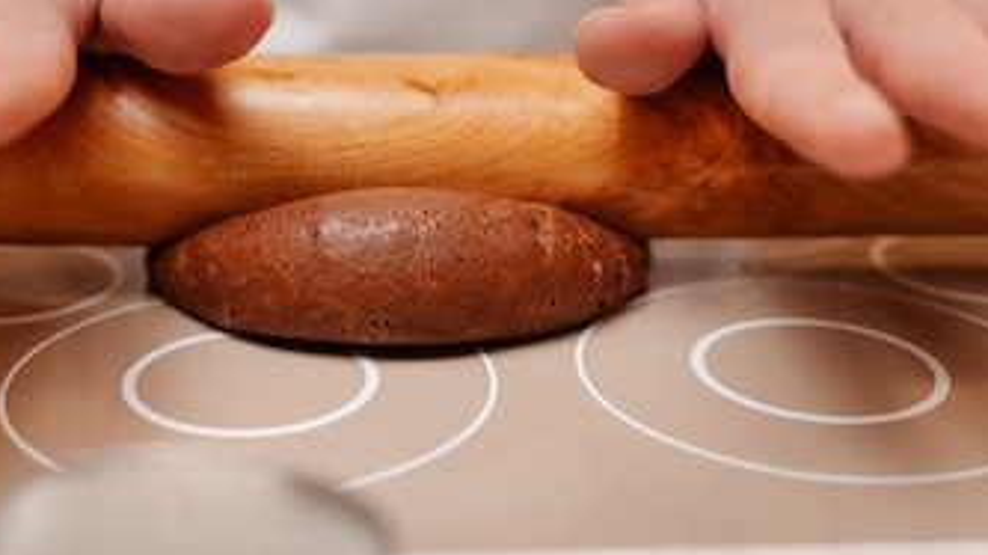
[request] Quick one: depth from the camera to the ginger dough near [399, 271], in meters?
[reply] 0.383 meters
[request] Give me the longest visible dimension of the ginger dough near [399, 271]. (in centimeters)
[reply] 9.5 centimeters
